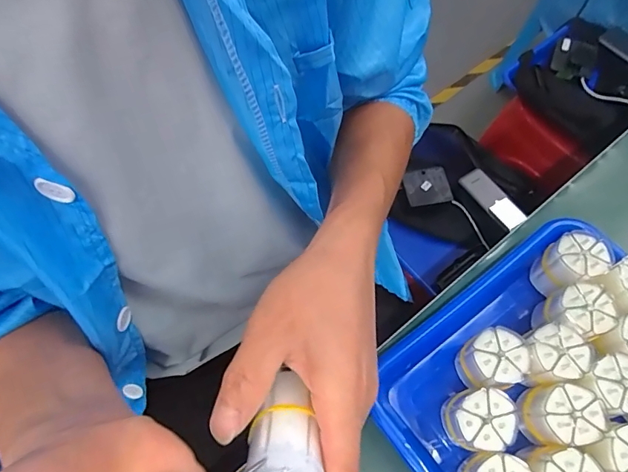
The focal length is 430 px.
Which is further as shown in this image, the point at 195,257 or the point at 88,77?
the point at 195,257

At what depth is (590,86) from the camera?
79.5 cm

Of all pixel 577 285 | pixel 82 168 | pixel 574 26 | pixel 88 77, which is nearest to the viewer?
pixel 88 77

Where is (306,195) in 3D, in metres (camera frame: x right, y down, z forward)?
(-0.006, -0.029, 0.312)

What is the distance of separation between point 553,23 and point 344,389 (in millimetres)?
1262

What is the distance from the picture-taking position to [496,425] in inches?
10.93

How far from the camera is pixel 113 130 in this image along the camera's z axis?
23.4 centimetres

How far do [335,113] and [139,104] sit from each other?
0.150 metres

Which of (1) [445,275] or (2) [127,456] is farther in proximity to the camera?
(1) [445,275]

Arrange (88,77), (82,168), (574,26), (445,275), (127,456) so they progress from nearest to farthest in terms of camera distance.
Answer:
(127,456) → (88,77) → (82,168) → (445,275) → (574,26)

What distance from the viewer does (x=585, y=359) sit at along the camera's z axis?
0.290 metres

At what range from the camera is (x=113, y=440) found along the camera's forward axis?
18.6cm

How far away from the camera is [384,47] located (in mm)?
313

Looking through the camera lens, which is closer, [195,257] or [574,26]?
[195,257]

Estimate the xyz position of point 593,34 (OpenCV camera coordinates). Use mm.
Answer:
(534, -384, 826)

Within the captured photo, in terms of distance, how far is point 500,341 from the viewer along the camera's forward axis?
301 millimetres

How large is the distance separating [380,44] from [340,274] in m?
0.177

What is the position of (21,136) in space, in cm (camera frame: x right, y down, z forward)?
(-14.0, -4.7, 20.4)

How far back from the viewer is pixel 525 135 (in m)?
0.810

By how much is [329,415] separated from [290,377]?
0.032 m

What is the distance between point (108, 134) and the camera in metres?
0.234

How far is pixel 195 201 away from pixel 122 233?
0.169ft

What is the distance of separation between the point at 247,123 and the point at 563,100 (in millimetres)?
713
